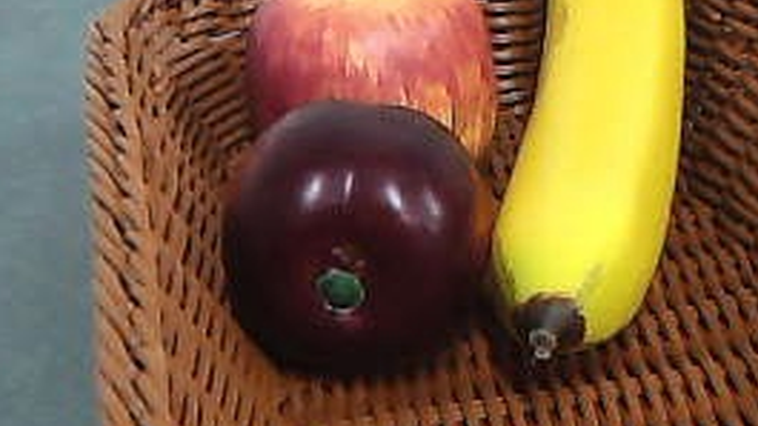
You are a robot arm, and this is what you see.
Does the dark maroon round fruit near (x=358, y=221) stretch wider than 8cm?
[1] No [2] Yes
[1]
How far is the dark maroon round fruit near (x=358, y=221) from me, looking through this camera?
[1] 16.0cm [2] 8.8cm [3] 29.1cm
[3]
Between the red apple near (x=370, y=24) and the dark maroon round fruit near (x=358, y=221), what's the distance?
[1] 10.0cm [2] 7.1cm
[2]
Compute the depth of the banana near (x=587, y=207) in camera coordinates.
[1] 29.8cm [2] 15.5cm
[1]
